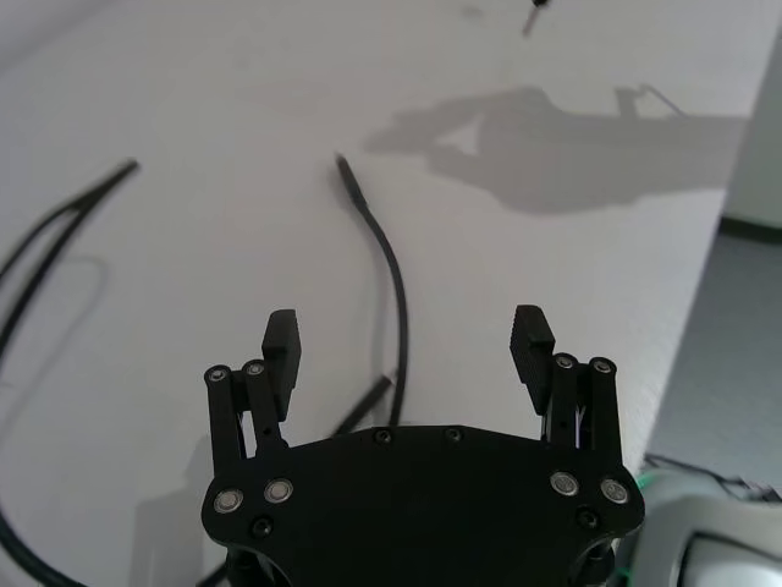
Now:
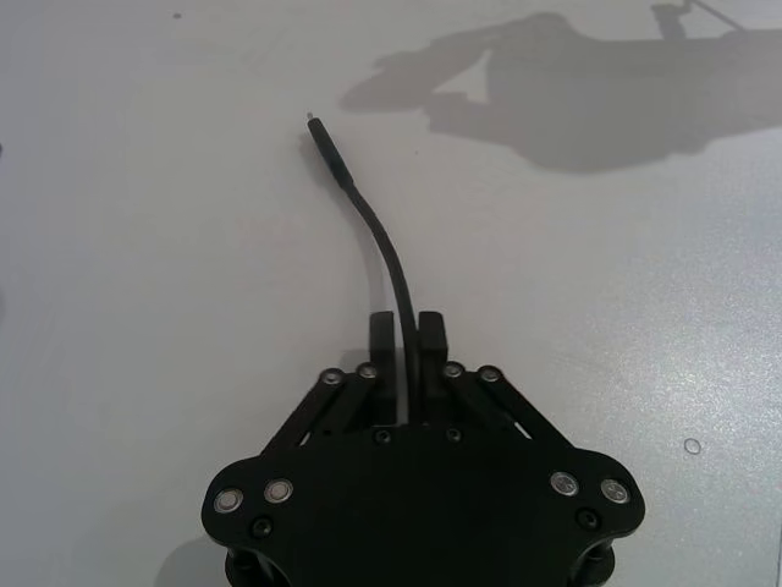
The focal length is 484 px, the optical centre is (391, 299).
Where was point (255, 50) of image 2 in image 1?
[294, 100]
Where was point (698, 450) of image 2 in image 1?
hidden
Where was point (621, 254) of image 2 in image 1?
[571, 278]
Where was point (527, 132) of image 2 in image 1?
[507, 180]
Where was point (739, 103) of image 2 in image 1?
[675, 170]
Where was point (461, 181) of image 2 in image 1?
[451, 214]
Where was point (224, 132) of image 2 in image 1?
[265, 163]
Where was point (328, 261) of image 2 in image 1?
[342, 267]
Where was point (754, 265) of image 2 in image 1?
[672, 293]
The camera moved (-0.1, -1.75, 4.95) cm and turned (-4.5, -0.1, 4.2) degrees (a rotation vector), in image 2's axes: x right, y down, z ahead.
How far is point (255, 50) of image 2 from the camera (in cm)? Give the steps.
Same point in image 1: (294, 100)
Lens distortion: small
With the camera's turn undone = (294, 100) rotated by (4.5, 0.1, -4.2) degrees = (275, 62)
Parallax in x = 275 - 255 = 20 px
Pixels from centre = 275 - 391 = -116 px
Depth = (focal length · move right - pixels from centre · move ahead) / parallax = (484 · (-0.1) - (-116) · 4.95) / 20 = (-48.4 - (-574.2)) / 20 = 525.8 / 20 = 26.3 cm
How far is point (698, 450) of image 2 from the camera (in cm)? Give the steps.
Same point in image 1: hidden, so can't triangulate
Estimated depth ≈ 14.5 cm
